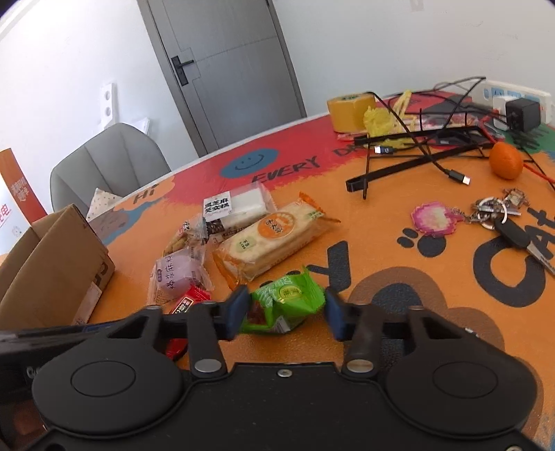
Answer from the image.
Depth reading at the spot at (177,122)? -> 166.4 centimetres from the camera.
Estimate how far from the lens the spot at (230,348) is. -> Close to 16.1 centimetres.
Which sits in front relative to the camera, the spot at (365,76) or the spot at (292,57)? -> That's the spot at (365,76).
